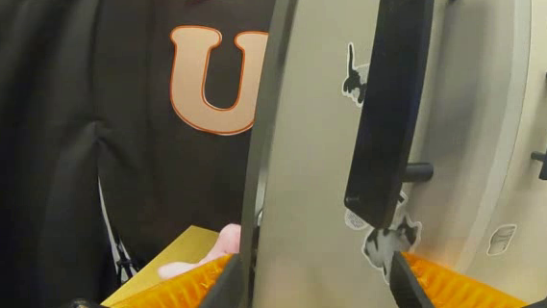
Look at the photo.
(1) i need the depth for the pink soft toy at column 230, row 239
Report lengths in cm. A rough figure will do.
Solution: 49 cm.
(2) Depth reading at the point at column 115, row 166? Report lengths in cm. A rough figure will do.
Solution: 86 cm.
(3) How far into the scene is the point at column 98, row 230, counting from the camera? Report lengths in cm. A rough figure will do.
Solution: 87 cm.
(4) I need to know which is nearer the camera, the point at column 310, row 208 or the point at column 274, row 165.
Solution: The point at column 310, row 208.
(5) Distance of the point at column 483, row 83 from the lens? Report lengths in cm. A rough figure will do.
Solution: 10 cm.
